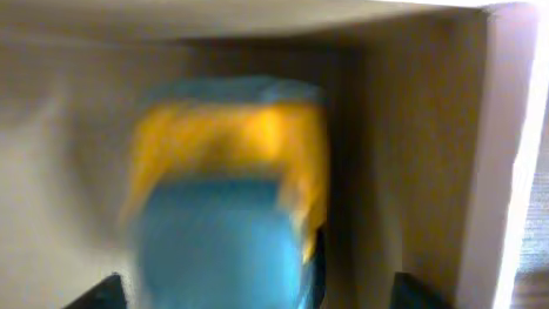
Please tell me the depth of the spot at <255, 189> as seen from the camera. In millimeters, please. 90 millimeters
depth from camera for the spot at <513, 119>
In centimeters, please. 7.1 centimeters
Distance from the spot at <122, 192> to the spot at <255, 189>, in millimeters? 92 millimeters
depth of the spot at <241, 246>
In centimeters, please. 8.8 centimeters
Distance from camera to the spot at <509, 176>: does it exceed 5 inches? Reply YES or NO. NO
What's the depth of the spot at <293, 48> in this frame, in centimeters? 15.6 centimeters
